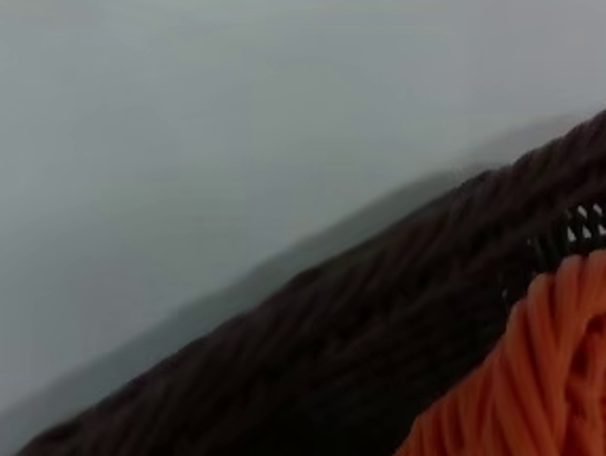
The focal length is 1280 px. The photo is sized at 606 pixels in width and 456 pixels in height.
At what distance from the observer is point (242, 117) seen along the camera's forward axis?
37.4 cm

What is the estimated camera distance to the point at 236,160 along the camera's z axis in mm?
373

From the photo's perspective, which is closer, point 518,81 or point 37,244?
point 37,244

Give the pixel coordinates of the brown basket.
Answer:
(350,382)

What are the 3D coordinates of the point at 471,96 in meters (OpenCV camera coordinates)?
(0.057, -0.045, 0.441)

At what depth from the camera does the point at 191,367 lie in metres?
0.258

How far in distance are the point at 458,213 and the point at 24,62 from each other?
0.116 metres

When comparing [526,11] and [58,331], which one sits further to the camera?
[526,11]

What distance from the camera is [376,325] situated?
0.287m

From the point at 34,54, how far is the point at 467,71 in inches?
6.65

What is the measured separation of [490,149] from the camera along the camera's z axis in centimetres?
45.0

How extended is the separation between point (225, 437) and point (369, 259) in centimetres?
5.5

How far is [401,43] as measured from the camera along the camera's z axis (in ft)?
1.370

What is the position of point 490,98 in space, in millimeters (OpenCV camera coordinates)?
(64, -45, 448)

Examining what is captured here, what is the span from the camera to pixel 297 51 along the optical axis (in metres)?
0.388

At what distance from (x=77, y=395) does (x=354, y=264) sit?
97 mm

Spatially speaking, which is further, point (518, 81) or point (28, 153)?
point (518, 81)

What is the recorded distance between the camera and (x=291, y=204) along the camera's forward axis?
0.389m
